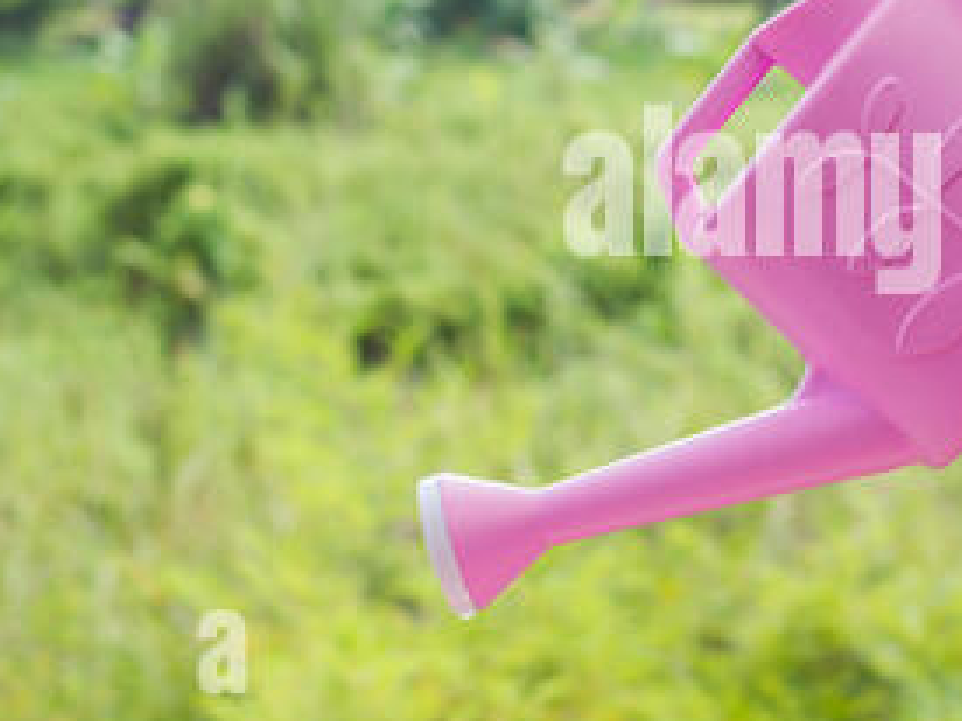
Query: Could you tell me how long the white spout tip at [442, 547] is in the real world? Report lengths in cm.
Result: 5.2
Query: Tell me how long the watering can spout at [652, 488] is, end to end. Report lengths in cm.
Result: 17.3
